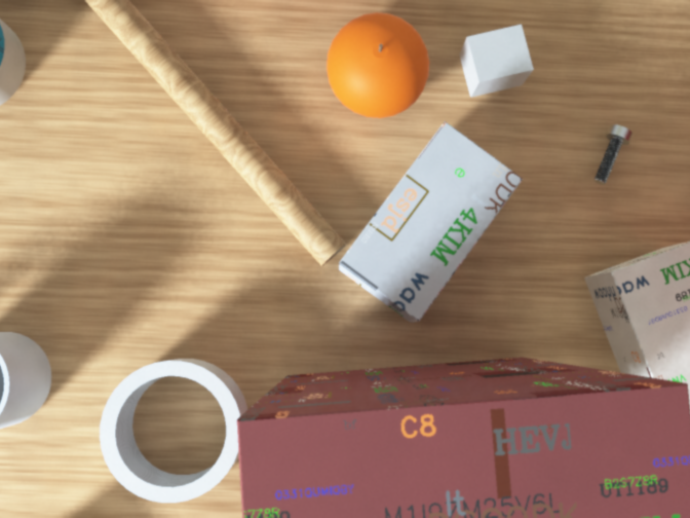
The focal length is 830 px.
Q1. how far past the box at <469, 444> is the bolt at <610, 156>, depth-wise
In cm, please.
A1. ~31 cm

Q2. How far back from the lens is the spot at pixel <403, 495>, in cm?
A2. ~32 cm

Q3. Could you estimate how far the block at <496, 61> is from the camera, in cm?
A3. ~61 cm

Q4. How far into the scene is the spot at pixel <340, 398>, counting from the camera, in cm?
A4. ~38 cm

